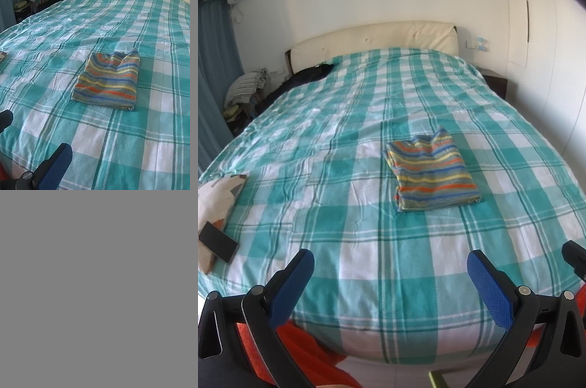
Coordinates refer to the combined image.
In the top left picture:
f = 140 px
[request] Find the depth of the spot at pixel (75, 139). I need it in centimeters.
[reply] 34.0 centimeters.
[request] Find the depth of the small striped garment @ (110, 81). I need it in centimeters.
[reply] 44.3 centimeters.
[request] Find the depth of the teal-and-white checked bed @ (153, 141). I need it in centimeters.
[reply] 31.3 centimeters.
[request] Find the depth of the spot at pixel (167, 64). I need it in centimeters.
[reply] 49.9 centimeters.
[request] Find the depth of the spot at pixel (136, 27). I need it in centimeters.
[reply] 79.8 centimeters.
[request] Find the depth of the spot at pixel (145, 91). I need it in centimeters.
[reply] 42.3 centimeters.
